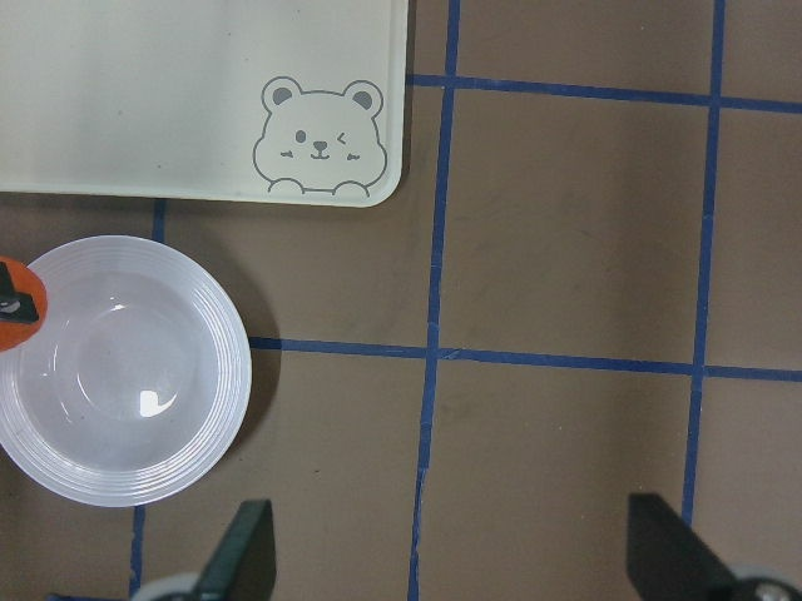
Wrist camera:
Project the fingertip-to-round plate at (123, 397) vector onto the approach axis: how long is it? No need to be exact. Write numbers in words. thirteen inches
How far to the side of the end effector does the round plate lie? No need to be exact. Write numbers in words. ten inches to the left
